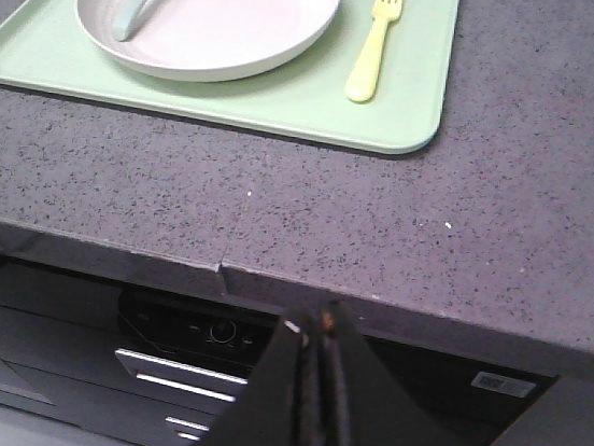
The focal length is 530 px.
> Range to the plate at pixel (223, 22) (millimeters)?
463 millimeters
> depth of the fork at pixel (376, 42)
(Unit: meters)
0.437 meters
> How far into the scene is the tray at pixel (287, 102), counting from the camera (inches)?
15.9 inches
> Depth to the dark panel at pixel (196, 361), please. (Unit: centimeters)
54.0 centimeters
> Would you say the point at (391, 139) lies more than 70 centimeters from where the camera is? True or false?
false
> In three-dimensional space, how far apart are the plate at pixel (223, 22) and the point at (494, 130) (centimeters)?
24.9 centimeters
